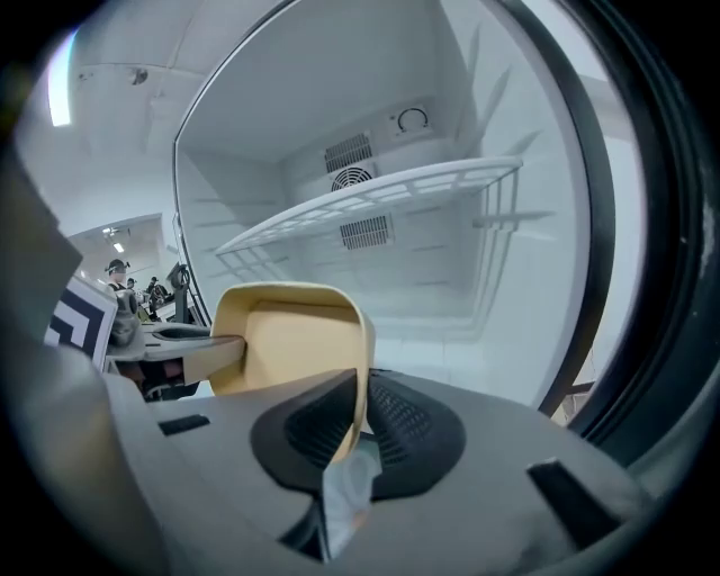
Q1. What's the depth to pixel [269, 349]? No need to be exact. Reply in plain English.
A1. From the lens, pixel [269, 349] is about 15 centimetres away.

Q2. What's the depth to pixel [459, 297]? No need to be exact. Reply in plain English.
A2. From the lens, pixel [459, 297] is about 26 centimetres away.

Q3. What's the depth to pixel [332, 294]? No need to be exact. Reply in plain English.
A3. From the lens, pixel [332, 294] is about 12 centimetres away.

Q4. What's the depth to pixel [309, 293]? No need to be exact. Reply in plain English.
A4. From the lens, pixel [309, 293] is about 13 centimetres away.

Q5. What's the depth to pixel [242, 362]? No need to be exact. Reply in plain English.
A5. From the lens, pixel [242, 362] is about 16 centimetres away.

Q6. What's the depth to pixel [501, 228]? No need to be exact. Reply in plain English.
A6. From the lens, pixel [501, 228] is about 12 centimetres away.

